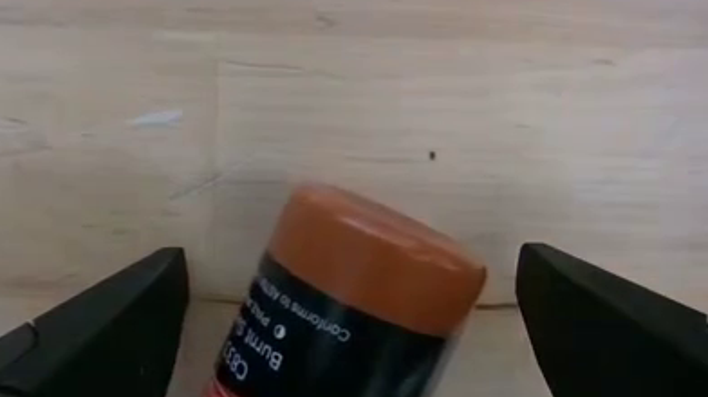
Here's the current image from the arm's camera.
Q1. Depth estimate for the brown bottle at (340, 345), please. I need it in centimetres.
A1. That's 8.7 centimetres.

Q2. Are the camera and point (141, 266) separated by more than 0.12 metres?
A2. Nope

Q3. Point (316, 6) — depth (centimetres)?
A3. Estimated at 10.8 centimetres.

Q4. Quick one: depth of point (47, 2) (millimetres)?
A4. Somewhere near 101 millimetres.

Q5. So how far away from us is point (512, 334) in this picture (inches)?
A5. Close to 4.9 inches.

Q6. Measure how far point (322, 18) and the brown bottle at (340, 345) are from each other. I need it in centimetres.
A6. Approximately 5.9 centimetres.

